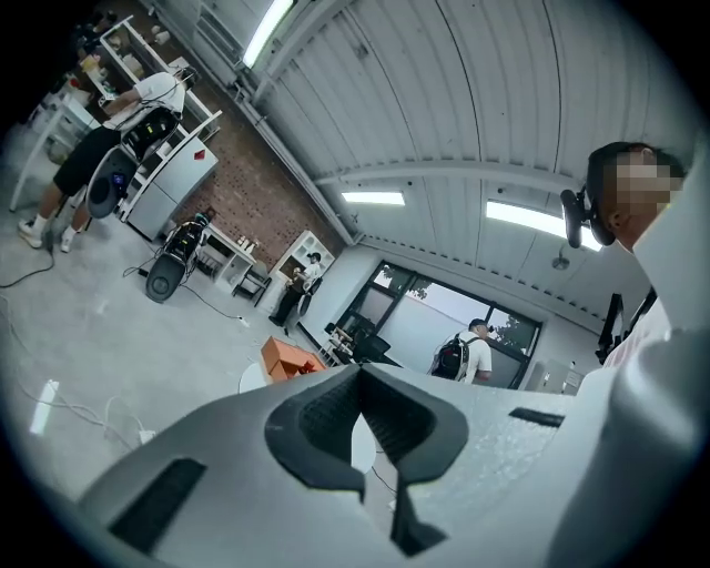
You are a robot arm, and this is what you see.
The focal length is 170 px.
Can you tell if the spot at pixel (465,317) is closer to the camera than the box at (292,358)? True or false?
False.

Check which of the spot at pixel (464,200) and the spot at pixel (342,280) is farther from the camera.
spot at pixel (342,280)

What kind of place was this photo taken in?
It is a large indoor workspace with a smooth grey floor and a ridged metal ceiling.

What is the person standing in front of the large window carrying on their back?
A black backpack

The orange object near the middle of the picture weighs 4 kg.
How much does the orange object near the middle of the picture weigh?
The orange object weighs 4 kg.

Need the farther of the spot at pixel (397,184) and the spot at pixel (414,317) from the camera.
spot at pixel (414,317)

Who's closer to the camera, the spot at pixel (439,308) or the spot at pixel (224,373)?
spot at pixel (224,373)

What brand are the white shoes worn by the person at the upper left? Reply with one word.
Unknown

